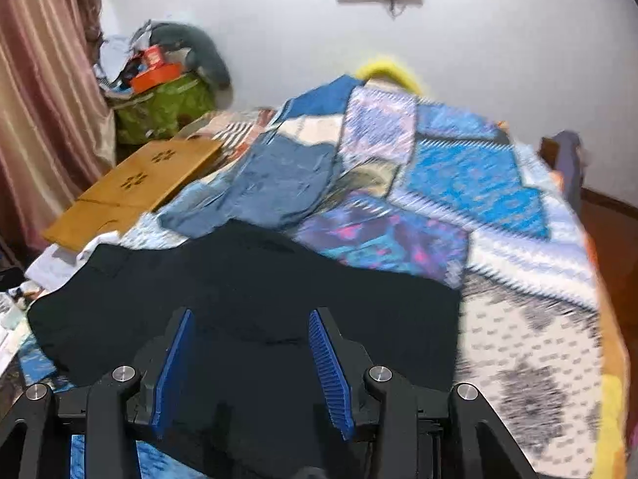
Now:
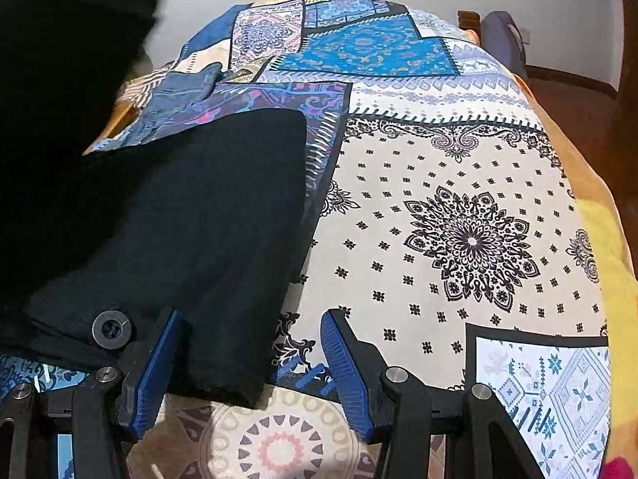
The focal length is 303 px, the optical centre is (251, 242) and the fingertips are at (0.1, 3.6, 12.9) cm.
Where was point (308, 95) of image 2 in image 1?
[437, 237]
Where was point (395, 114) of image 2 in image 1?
[500, 278]
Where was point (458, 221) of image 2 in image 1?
[526, 390]
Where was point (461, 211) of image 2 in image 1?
[529, 382]
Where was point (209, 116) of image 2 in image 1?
[351, 231]
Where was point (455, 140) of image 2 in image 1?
[537, 314]
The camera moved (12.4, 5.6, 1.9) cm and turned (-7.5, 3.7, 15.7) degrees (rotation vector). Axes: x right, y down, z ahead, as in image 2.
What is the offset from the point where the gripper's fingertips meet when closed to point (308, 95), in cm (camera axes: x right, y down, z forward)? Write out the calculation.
Match in image 1: (437, 237)
Lens distortion: too large to triangulate
Depth by eye ~ 30.0 cm
Right of the camera ~ 6.3 cm
Down from the camera ~ -16.1 cm
From the fingertips = (right, down, depth) - fingertips = (6.3, -16.1, 30.0) - (0.1, 3.6, 12.9) = (6.2, -19.7, 17.1) cm
Between the fingers? no
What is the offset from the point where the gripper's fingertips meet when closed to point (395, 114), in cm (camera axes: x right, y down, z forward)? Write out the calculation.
Match in image 1: (500, 278)
Lens distortion: too large to triangulate
Depth by eye ~ 25.8 cm
Right of the camera ~ 14.4 cm
Down from the camera ~ -12.7 cm
From the fingertips = (right, down, depth) - fingertips = (14.4, -12.7, 25.8) - (0.1, 3.6, 12.9) = (14.3, -16.3, 12.9) cm
Between the fingers? no
